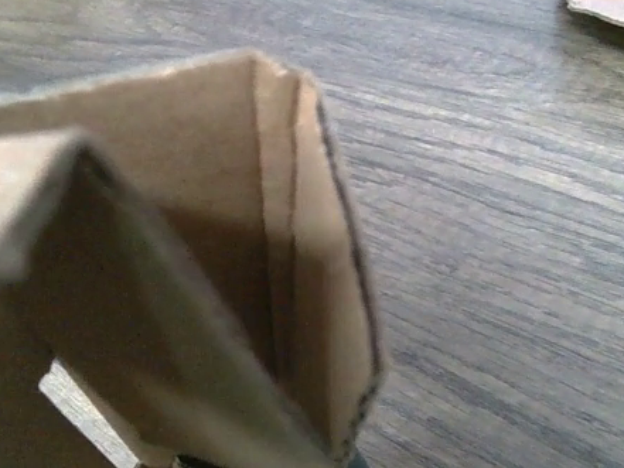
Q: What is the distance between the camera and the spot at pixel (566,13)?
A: The spot at pixel (566,13) sits 24.7 centimeters from the camera.
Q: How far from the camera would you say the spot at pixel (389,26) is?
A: From the lens, the spot at pixel (389,26) is about 26.7 centimeters away.
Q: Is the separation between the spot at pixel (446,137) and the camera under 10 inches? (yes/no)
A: yes
